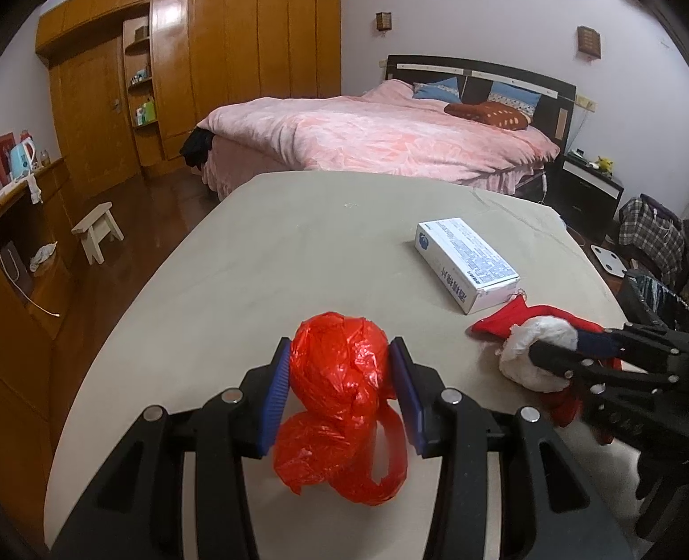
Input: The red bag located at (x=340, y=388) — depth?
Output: Roughly 97 mm.
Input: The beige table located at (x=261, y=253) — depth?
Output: Roughly 281 mm.
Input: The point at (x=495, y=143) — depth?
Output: Roughly 868 mm.
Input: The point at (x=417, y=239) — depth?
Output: Roughly 276 mm.
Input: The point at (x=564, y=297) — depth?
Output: Roughly 225 mm.
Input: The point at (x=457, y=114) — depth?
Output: Roughly 1380 mm.
